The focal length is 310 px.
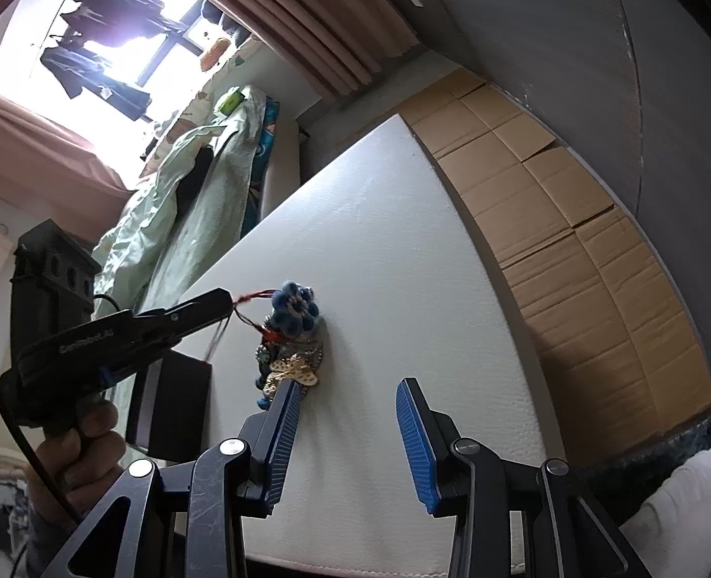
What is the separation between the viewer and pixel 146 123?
6.725 feet

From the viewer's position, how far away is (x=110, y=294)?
0.74 m

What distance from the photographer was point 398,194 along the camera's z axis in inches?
8.83

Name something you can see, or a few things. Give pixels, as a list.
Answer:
- red cord (247,297)

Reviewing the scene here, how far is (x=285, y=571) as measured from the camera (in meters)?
0.14

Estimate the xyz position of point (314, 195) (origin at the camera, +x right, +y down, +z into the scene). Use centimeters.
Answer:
(-4.1, -9.6, 30.9)

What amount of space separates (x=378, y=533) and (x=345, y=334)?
0.407 feet

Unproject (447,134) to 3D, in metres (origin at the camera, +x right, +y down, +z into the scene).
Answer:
(0.294, -0.493, 0.882)

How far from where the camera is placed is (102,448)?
124 millimetres

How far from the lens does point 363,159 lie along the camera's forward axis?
278 millimetres

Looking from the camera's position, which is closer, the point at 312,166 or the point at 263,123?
the point at 263,123

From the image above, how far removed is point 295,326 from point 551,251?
0.55 meters

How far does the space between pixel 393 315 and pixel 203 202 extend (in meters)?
0.68

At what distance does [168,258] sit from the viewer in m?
0.66

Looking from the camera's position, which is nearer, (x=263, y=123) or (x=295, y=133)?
(x=263, y=123)

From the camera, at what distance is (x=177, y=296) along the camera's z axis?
1.631 ft

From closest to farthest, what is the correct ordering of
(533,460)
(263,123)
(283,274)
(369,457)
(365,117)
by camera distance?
(533,460) < (369,457) < (283,274) < (263,123) < (365,117)
